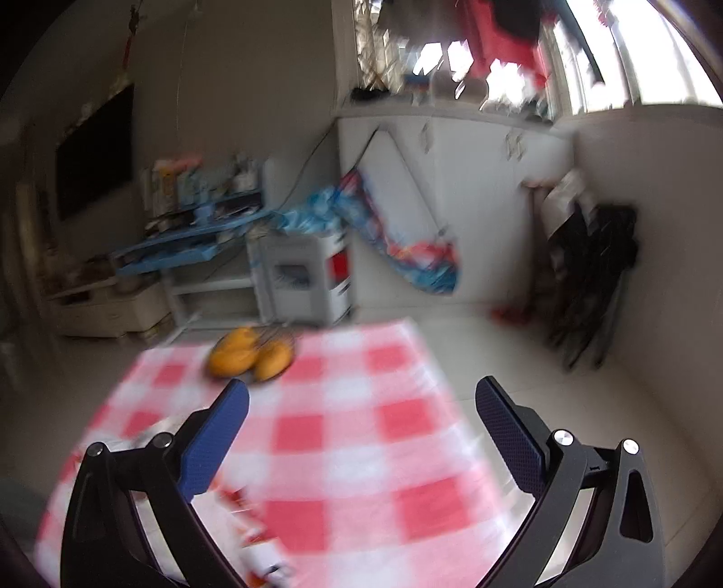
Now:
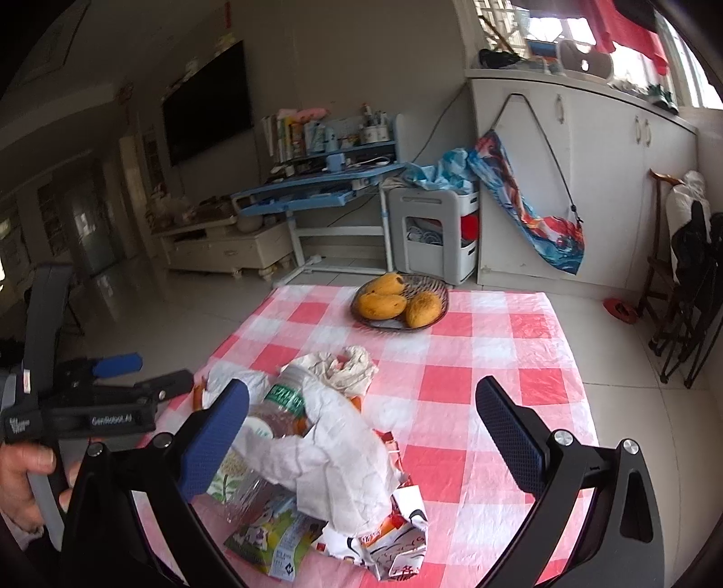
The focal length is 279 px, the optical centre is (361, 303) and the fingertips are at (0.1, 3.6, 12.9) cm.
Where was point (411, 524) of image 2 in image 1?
[271, 582]
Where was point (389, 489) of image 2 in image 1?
[235, 549]
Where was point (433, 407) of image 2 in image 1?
[287, 458]
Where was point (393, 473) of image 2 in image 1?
[244, 532]
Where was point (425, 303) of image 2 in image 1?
[271, 354]
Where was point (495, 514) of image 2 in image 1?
[371, 561]
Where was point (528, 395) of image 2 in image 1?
[388, 432]
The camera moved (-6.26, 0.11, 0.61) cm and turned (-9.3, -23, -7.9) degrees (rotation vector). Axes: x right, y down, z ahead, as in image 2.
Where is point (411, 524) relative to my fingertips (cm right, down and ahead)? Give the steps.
In image 1: (271, 582)
Lens distortion: too large to triangulate
Depth ≈ 14.7 cm
Right of the camera ≈ 3.6 cm
Down from the camera ≈ 15.6 cm
From the fingertips = (right, down, depth) - fingertips = (3.6, 15.6, 14.7) - (0.1, 3.6, 12.9) = (3.5, 12.0, 1.8) cm
If I closed now, would that point be between the fingertips? no
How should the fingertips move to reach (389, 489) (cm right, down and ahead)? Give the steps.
In image 1: (235, 549)
Lens distortion: too large to triangulate
Depth ≈ 15.7 cm
Right of the camera ≈ 1.9 cm
Down from the camera ≈ 12.6 cm
From the fingertips = (right, down, depth) - fingertips = (1.9, 12.6, 15.7) - (0.1, 3.6, 12.9) = (1.8, 9.0, 2.8) cm
If I closed now, would that point be between the fingertips? no
